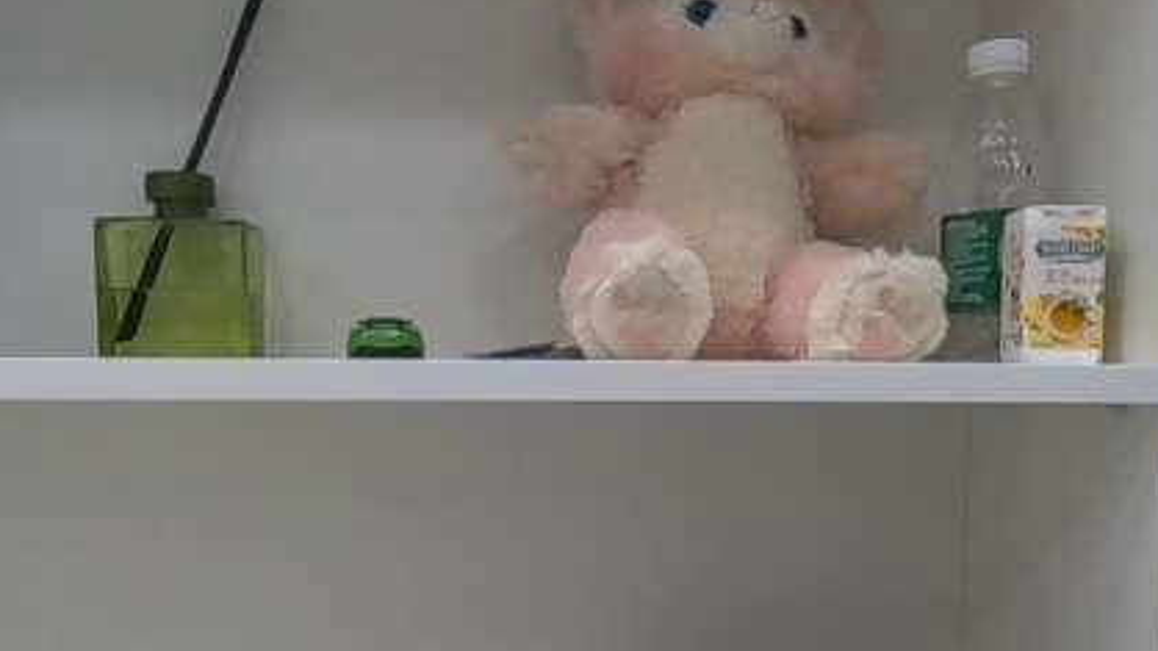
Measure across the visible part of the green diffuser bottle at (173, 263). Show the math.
Physical size ≈ 9.8 cm
Endpoints: (95, 263), (261, 263)
Apparent size = 261 − 95 = 166 px
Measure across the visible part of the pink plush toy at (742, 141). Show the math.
Physical size ≈ 22.7 cm
Endpoints: (513, 141), (907, 141)
Apparent size = 907 − 513 = 394 px
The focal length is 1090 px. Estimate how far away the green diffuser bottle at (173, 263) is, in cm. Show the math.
Distance from the camera = focal length × physical size ÷ apparent size = 1090 × 9.8 ÷ 166 = 64.3 cm
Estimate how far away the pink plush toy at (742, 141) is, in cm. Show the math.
Distance from the camera = focal length × physical size ÷ apparent size = 1090 × 22.7 ÷ 394 = 62.8 cm
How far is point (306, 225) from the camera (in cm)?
70.0
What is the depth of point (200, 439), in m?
0.706
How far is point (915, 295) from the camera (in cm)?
53.5
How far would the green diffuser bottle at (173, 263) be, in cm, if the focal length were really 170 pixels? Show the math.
Distance from the camera = focal length × physical size ÷ apparent size = 170 × 9.8 ÷ 166 = 10.0 cm
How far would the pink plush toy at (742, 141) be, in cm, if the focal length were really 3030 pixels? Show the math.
Distance from the camera = focal length × physical size ÷ apparent size = 3030 × 22.7 ÷ 394 = 174.6 cm
